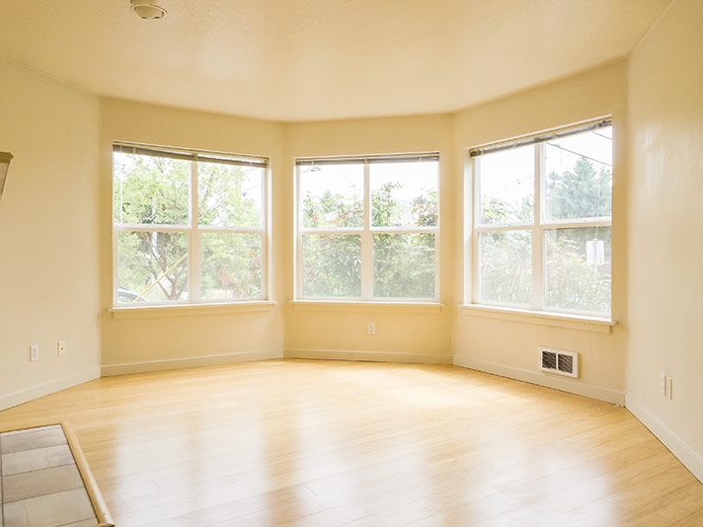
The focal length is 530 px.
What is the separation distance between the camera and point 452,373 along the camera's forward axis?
15.6ft

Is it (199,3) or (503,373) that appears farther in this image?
(503,373)

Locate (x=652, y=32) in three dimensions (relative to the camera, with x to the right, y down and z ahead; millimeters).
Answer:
(1809, -1393, 3146)

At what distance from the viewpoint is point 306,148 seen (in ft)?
17.7

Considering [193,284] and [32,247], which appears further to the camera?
[193,284]

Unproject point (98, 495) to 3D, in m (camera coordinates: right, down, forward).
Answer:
(-1.11, 1.02, 2.34)

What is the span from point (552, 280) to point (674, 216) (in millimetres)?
1528

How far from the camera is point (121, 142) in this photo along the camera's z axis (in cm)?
469

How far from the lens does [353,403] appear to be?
12.5 ft

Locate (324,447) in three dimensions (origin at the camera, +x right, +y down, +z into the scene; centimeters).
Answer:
(-15, 102, 293)

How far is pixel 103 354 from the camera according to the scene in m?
4.68

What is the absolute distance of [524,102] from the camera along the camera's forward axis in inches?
172

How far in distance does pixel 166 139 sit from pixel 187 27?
1.85m

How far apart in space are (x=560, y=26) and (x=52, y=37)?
3114 mm

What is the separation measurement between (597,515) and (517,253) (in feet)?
8.93

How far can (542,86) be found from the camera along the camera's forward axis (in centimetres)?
423

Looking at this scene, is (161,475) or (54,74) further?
(54,74)

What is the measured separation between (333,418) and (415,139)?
2.89m

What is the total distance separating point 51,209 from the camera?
4127mm

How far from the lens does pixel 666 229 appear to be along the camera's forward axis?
292 cm

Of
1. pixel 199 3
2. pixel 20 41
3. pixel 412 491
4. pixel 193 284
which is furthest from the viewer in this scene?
pixel 193 284

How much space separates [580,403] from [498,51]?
2.52 m

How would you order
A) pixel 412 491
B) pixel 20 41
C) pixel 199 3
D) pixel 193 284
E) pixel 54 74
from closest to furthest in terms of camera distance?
1. pixel 412 491
2. pixel 199 3
3. pixel 20 41
4. pixel 54 74
5. pixel 193 284
